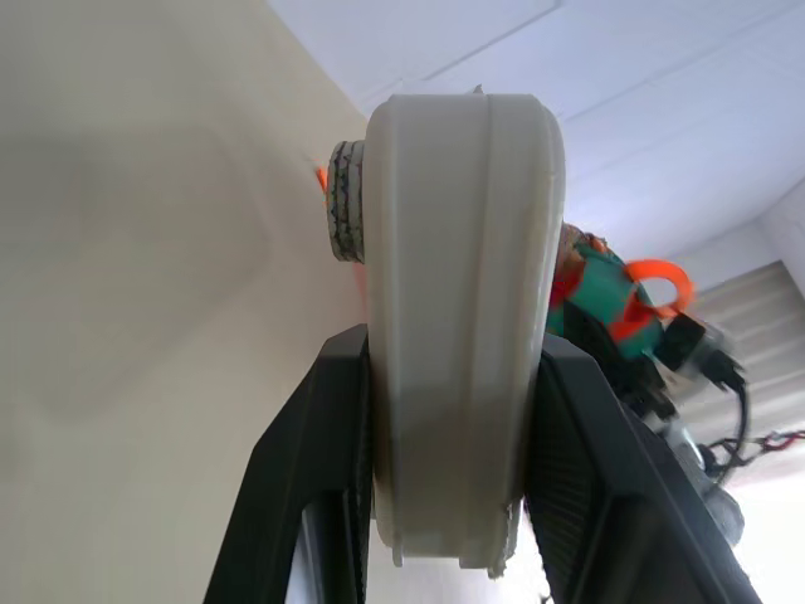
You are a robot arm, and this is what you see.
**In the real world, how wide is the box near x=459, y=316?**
2.5 cm

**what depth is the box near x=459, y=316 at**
6.8 cm

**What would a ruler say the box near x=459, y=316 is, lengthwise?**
7.8 cm

